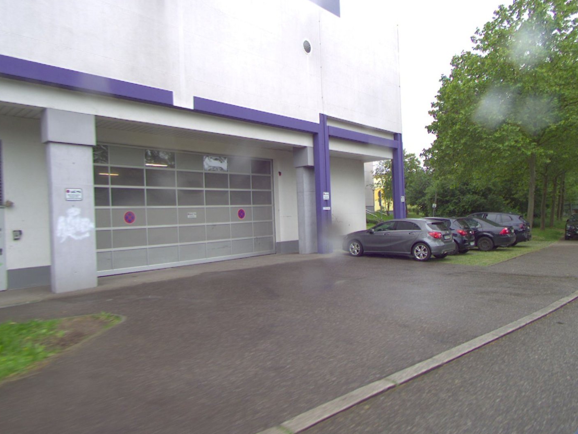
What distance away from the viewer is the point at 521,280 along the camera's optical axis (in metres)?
9.78

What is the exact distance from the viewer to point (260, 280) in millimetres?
10355

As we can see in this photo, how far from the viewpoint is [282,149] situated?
60.7 feet

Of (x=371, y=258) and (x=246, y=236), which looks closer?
(x=371, y=258)

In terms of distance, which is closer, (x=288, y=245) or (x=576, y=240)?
(x=288, y=245)

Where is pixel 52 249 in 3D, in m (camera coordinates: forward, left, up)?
(9.94, 5.87, -0.77)

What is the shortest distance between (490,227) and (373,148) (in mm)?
6520

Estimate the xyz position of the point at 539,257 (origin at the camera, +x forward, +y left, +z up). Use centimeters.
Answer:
(1480, -896, -138)

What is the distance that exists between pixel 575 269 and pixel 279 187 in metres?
11.1

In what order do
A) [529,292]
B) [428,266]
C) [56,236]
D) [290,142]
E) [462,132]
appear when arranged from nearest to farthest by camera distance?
1. [529,292]
2. [56,236]
3. [428,266]
4. [290,142]
5. [462,132]

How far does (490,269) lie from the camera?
11.7 metres

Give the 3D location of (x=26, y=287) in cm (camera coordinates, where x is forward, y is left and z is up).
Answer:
(1076, 705, -183)

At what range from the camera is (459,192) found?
38996 millimetres

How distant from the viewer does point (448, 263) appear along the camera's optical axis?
1302 centimetres

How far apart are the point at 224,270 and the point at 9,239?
5926mm

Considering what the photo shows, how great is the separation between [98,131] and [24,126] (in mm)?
2026

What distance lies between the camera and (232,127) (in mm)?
14059

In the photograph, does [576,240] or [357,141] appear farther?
[576,240]

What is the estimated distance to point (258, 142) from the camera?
53.8 feet

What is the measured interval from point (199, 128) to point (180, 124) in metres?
0.72

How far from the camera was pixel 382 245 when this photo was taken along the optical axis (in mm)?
15139

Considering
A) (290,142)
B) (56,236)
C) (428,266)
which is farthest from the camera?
(290,142)

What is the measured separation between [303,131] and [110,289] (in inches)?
391
